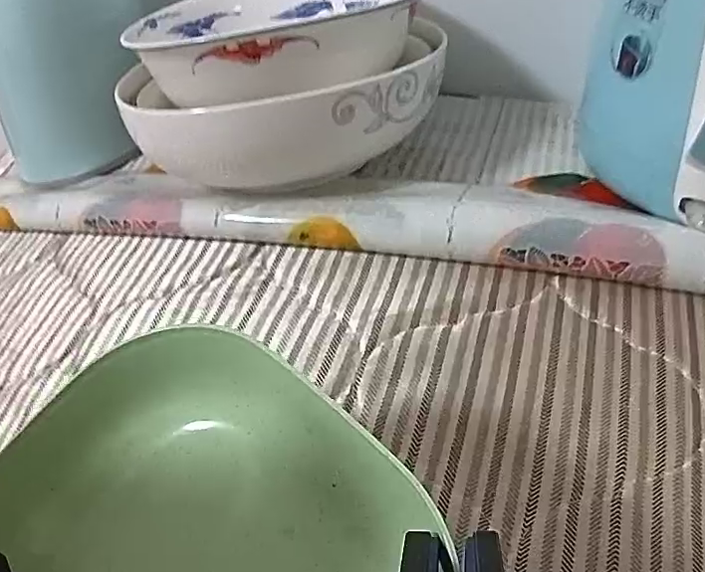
lens-to-green plate seen at (180, 512) distance	0.160 m
the spot at (567, 95) distance from lens	0.417 m
the spot at (581, 421) distance from lens	0.225 m
range the green plate seen at (180, 512) to the spot at (453, 485)	0.102 m
